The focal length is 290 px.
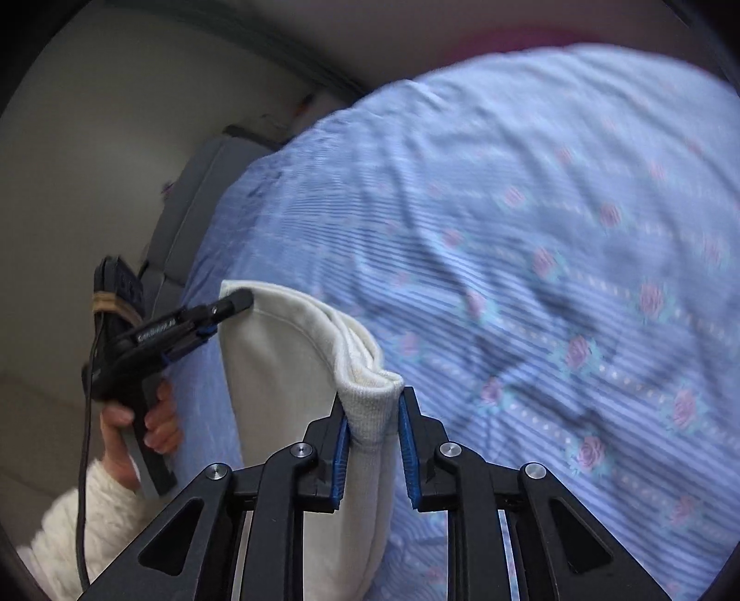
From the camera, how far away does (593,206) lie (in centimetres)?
14.3

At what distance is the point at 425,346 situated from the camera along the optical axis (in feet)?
0.711

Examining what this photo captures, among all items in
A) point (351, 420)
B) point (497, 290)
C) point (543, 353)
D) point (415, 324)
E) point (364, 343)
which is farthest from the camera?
point (415, 324)

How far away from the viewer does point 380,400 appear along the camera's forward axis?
10.4cm

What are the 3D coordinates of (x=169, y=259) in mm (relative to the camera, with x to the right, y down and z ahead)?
(-1162, -325, 1289)

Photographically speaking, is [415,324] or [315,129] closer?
[415,324]

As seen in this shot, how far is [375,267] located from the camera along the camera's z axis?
0.940ft

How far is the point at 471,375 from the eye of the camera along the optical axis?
18.3 centimetres

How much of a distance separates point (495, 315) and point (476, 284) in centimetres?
3.0

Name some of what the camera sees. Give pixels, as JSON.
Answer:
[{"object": "white knit sleeve", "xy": [111, 520]}]

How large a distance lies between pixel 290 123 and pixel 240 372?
2.022 metres

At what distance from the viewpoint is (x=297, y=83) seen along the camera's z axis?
1.491 metres

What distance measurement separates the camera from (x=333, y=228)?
37.9 centimetres

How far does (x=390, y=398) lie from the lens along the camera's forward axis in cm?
10.6

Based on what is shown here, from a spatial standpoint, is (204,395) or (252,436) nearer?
(252,436)

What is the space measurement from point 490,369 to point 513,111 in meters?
0.256

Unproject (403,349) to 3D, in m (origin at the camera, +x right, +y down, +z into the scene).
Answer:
(0.024, 0.026, 0.231)

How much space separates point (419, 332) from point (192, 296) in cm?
124.2
